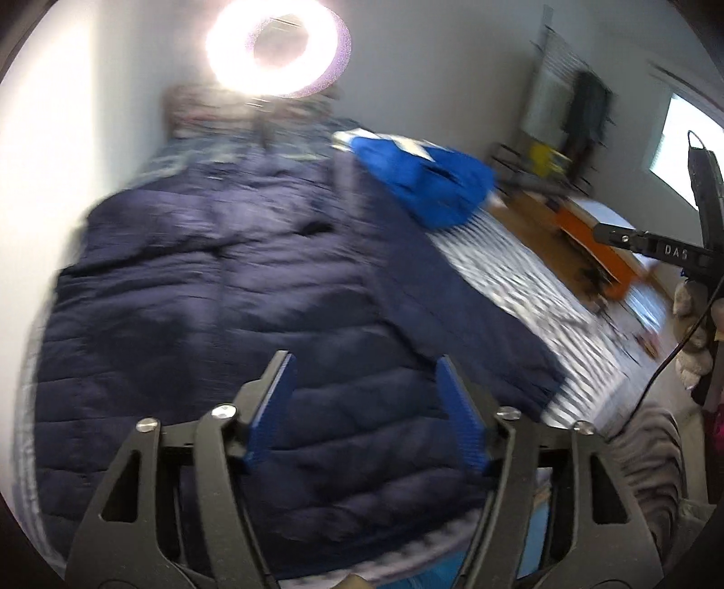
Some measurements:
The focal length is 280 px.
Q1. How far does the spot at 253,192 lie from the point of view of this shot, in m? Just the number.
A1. 0.475

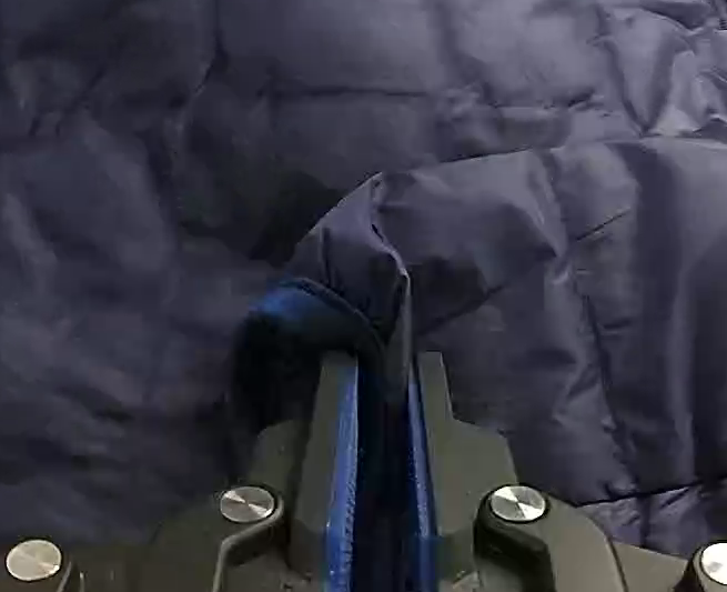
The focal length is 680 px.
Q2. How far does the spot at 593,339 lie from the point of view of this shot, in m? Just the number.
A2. 0.131

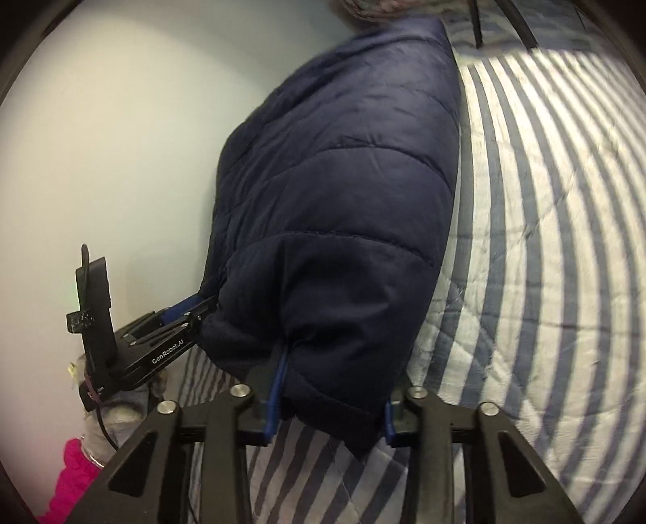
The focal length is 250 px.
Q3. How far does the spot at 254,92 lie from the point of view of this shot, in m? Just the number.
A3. 0.308

